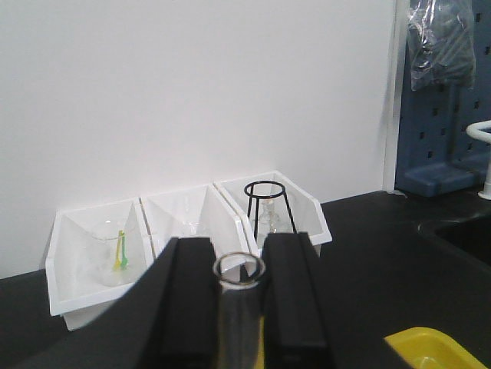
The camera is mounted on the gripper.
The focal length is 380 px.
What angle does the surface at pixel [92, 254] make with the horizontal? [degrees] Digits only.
52
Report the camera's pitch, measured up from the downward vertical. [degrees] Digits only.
68
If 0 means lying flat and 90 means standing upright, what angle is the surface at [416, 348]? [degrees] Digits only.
71
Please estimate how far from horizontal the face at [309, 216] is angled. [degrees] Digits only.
82
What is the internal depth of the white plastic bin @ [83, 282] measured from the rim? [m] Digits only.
0.100
